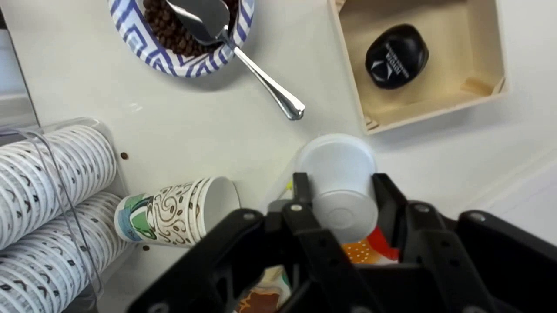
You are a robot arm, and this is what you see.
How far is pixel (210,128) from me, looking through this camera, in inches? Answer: Roughly 15.5 inches
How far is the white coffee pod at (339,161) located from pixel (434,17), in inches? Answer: Roughly 9.7 inches
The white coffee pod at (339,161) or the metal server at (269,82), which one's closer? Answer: The white coffee pod
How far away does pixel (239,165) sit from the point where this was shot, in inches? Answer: Roughly 16.0 inches
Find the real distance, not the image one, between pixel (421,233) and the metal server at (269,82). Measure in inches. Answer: Roughly 9.4 inches
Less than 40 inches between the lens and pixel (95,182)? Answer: Yes
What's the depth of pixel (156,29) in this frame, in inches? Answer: Roughly 13.7 inches
